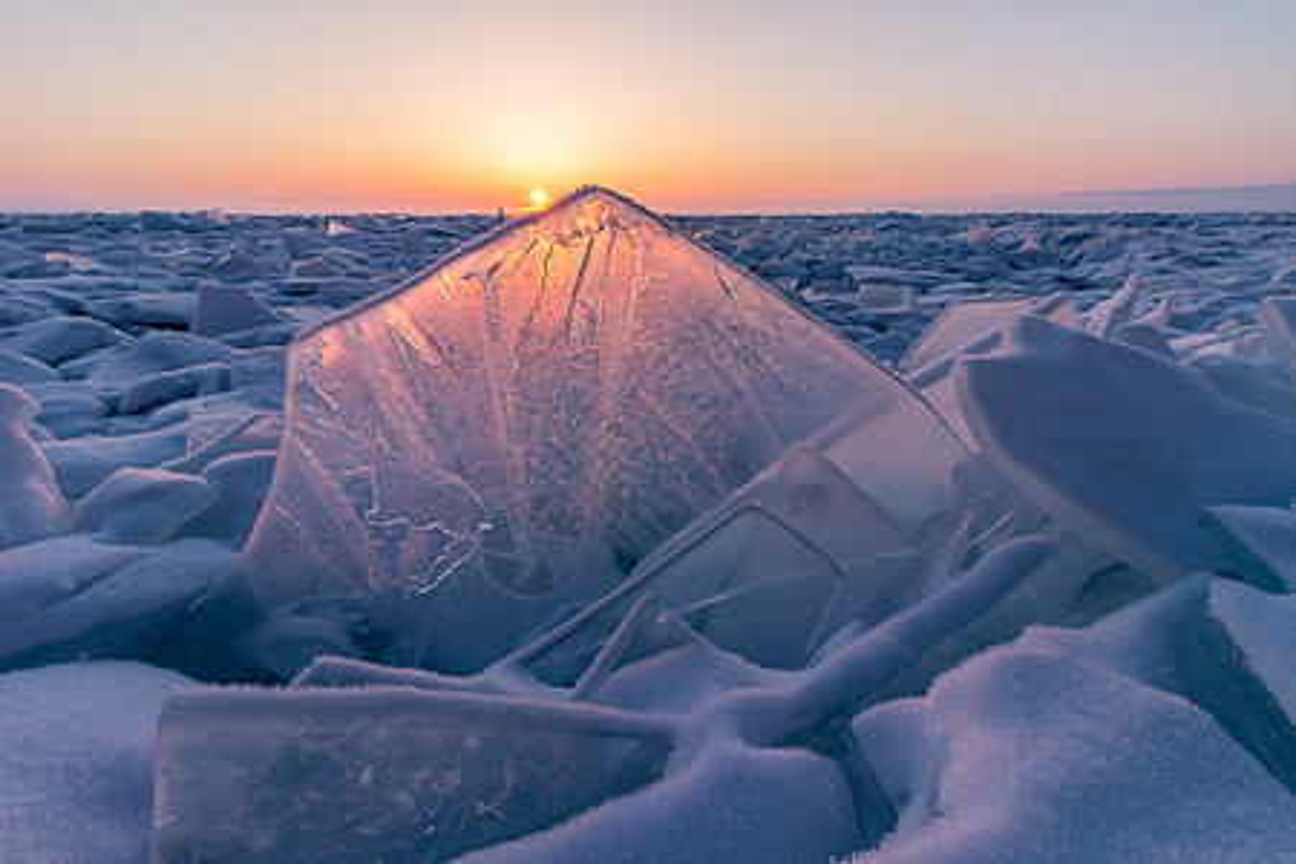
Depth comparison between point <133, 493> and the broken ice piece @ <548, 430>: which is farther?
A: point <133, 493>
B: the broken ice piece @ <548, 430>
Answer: A: point <133, 493>
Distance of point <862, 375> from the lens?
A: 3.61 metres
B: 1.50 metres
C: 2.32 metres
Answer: B: 1.50 metres
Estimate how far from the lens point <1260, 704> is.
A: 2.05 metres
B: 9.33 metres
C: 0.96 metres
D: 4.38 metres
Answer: C: 0.96 metres
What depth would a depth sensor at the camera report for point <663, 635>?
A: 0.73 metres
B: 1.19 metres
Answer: B: 1.19 metres
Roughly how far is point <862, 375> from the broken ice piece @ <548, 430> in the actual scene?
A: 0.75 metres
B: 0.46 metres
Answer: B: 0.46 metres
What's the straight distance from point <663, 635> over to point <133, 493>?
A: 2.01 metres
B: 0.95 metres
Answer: B: 0.95 metres
